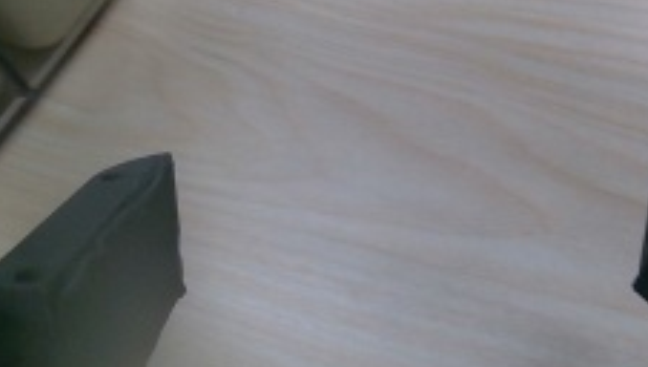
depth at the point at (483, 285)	14.1 cm
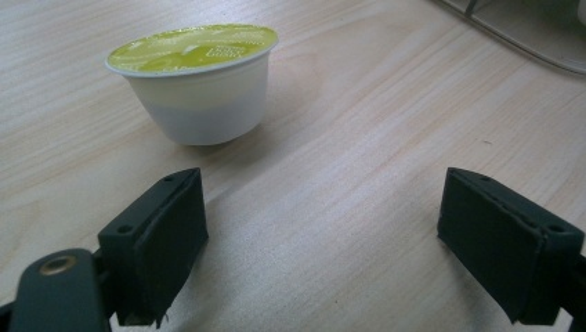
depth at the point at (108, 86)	13.7 cm
